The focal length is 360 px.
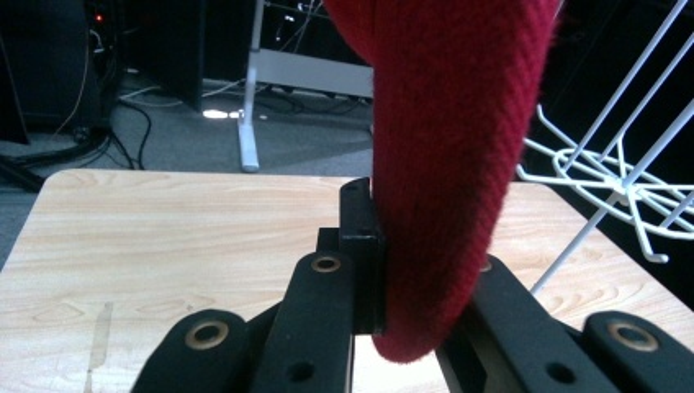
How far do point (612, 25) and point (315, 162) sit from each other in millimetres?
1193

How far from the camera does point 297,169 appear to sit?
1.528 metres

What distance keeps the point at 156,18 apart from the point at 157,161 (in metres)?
0.602

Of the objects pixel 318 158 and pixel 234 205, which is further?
pixel 318 158

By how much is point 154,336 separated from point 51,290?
96 millimetres

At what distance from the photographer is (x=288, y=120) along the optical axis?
1873 millimetres

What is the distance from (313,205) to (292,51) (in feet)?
4.684

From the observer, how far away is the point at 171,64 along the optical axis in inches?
58.65

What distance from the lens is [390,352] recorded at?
8.8 cm

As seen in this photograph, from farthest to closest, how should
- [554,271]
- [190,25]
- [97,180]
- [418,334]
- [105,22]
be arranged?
1. [105,22]
2. [190,25]
3. [97,180]
4. [554,271]
5. [418,334]

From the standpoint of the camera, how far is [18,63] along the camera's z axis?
1126mm

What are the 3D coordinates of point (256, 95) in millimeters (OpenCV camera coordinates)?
(-511, -568, 1994)

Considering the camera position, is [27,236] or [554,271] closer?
[554,271]

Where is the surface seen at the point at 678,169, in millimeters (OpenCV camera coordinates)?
(969, -80, 1031)

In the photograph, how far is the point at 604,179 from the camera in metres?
0.250

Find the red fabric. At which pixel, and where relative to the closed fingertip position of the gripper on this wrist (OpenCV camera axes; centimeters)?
[447,164], offset (0.7, -1.3, -5.5)

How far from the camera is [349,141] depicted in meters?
1.863

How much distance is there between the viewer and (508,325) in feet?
0.192
